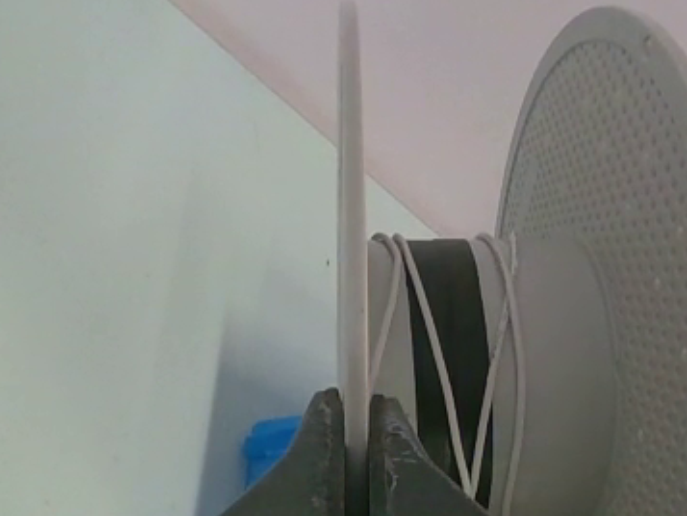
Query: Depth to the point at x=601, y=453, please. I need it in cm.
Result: It's about 19 cm away.
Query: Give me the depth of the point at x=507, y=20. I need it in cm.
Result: 64 cm.
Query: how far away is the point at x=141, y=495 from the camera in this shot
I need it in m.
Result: I'd estimate 0.48 m.
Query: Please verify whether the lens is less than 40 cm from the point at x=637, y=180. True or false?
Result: True.
